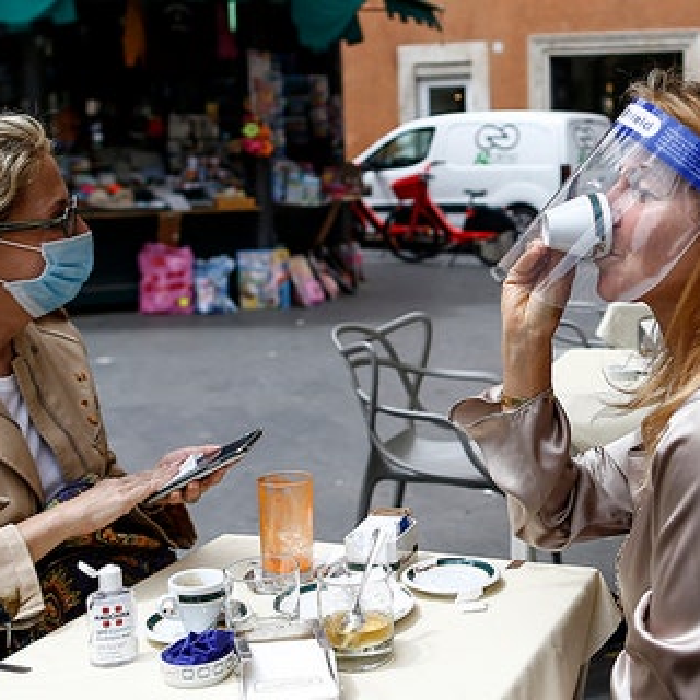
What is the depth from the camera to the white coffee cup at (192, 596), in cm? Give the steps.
Edges: (162, 605), (227, 605)
True size across the line of sight ≈ 9.5 cm
Size in the image = 227 - 162 = 65 px
Focal length ≈ 1300 px
Distance from the camera = focal length × true size / size in the image = 1300 × 9.5 / 65 = 190.0 cm
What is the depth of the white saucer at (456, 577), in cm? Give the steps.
Edges: (401, 576), (502, 576)
True size across the line of sight ≈ 16.3 cm
Size in the image = 502 - 401 = 101 px
Distance from the camera = focal length × true size / size in the image = 1300 × 16.3 / 101 = 209.8 cm
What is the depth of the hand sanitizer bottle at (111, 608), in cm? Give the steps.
Edges: (104, 565), (117, 666)
True size across the line of sight ≈ 14.2 cm
Size in the image = √((117 - 104)² + (666 - 565)²) = 102 px
Distance from the camera = focal length × true size / size in the image = 1300 × 14.2 / 102 = 181.0 cm
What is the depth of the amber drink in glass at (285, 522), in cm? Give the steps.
Edges: (283, 471), (288, 575)
True size across the line of sight ≈ 17.7 cm
Size in the image = √((288 - 283)² + (575 - 471)²) = 104 px
Distance from the camera = focal length × true size / size in the image = 1300 × 17.7 / 104 = 221.2 cm
